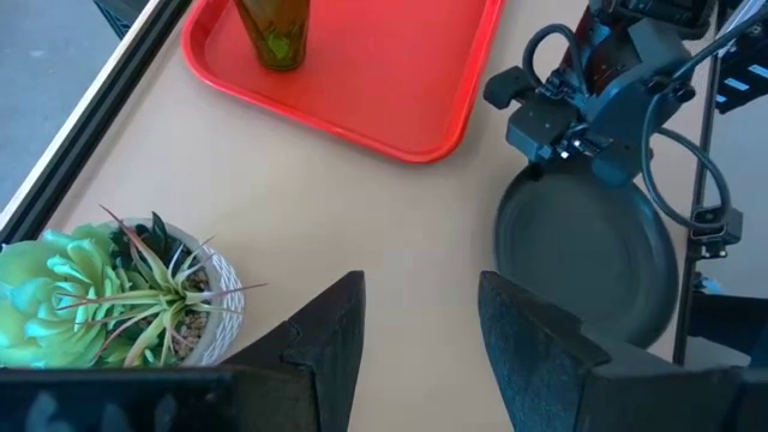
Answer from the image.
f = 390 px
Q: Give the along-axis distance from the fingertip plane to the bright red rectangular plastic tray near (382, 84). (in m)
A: 0.433 m from the fingertips.
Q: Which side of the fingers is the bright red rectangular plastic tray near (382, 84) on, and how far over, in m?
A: Roughly 0.018 m to the left.
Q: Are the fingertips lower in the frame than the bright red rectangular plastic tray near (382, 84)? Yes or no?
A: Yes.
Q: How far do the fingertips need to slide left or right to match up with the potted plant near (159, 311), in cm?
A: 16.2 cm to the left or so.
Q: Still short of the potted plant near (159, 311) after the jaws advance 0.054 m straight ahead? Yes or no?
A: yes
